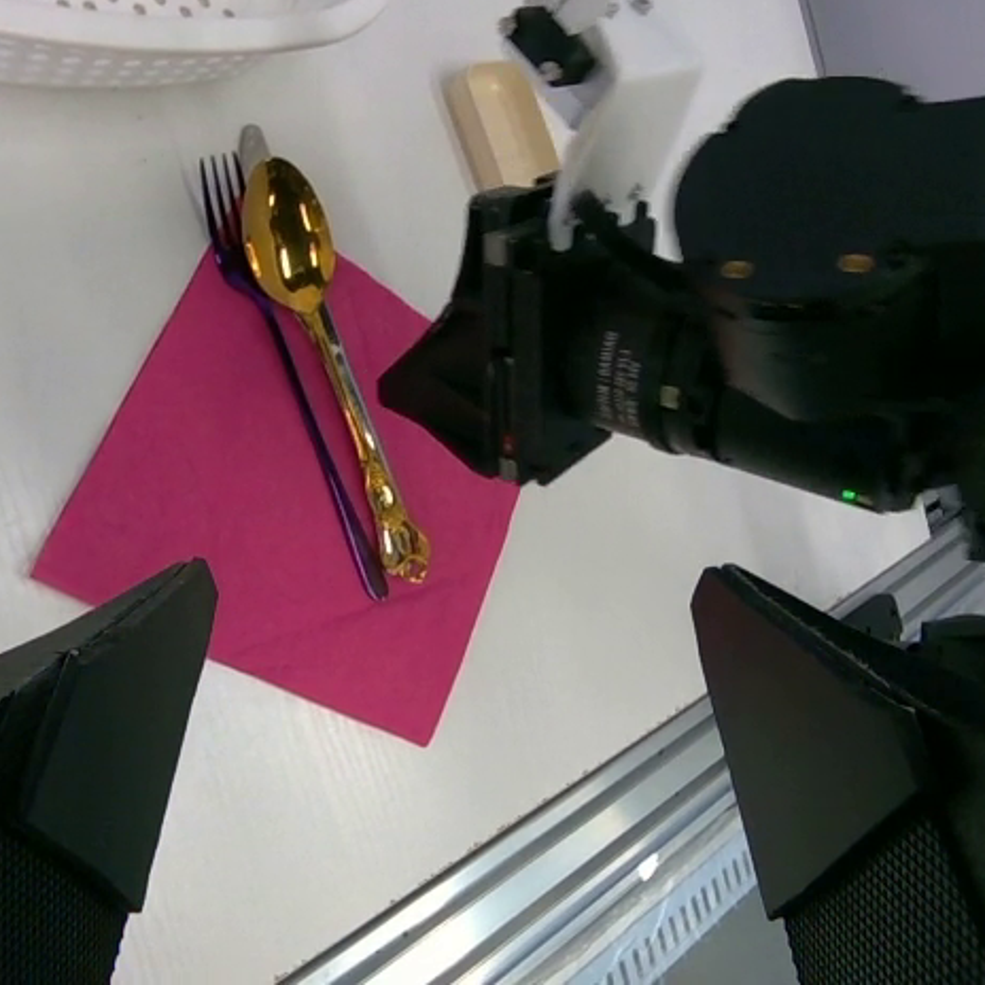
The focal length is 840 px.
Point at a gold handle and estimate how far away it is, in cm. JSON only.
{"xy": [406, 550], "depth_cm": 40.5}
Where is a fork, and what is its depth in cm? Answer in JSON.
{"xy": [221, 179], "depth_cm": 38.0}
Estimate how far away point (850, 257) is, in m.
0.15
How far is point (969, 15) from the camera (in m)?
0.70
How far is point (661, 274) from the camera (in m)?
0.25
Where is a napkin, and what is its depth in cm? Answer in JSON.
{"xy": [202, 470], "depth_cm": 35.9}
